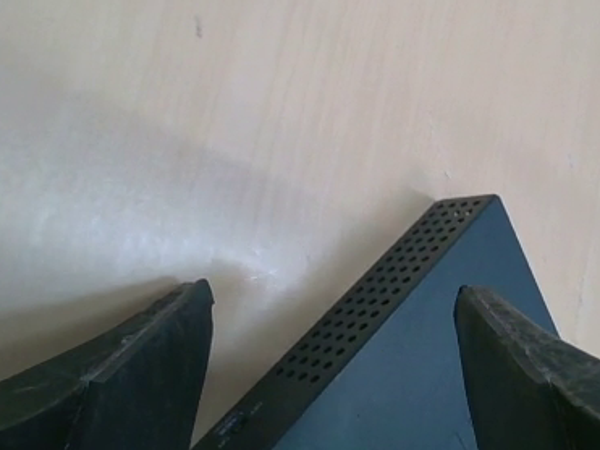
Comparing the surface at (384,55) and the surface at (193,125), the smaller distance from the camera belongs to the surface at (193,125).
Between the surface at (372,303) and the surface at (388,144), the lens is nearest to the surface at (372,303).
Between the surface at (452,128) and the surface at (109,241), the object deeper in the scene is the surface at (452,128).
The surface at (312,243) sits 17.8cm from the camera.
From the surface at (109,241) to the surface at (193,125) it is 3.4cm.
